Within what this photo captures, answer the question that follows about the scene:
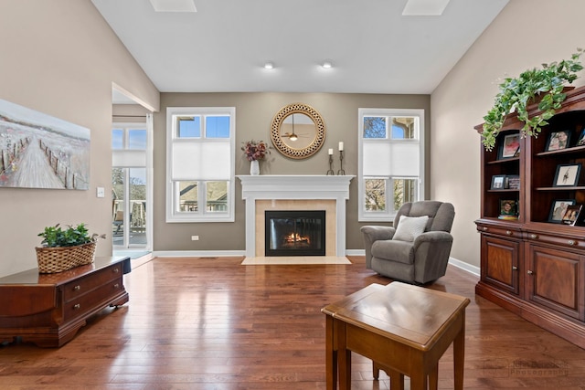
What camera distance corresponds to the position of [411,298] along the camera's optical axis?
137 cm

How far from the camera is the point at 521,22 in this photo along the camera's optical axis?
9.76ft

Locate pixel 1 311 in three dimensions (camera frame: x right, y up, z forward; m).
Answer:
(-2.09, -0.84, 1.87)

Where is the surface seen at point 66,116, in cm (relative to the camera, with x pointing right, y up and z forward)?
(-241, 84, 277)

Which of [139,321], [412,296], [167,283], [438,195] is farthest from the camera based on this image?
[438,195]

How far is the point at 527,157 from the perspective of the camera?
95.1 inches

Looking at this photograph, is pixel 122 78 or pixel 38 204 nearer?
pixel 38 204

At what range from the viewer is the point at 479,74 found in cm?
359

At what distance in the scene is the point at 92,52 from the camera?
3.12 metres

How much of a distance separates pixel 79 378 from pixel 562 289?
3519 millimetres

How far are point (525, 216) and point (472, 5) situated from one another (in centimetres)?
261

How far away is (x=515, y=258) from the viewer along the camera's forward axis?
2.51m

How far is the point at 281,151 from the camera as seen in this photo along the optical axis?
4707 millimetres

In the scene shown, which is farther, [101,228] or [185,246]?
[185,246]

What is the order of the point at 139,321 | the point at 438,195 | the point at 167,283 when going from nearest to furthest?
the point at 139,321 → the point at 167,283 → the point at 438,195

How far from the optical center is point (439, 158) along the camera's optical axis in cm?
454

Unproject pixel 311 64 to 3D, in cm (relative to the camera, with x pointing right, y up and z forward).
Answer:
(29, 204, 405)

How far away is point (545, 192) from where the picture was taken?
8.02 feet

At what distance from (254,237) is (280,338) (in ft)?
8.83

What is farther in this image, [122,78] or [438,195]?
[438,195]

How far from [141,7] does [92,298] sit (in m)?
3.33

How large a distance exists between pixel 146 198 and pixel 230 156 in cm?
168

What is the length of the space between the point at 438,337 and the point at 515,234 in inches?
85.6
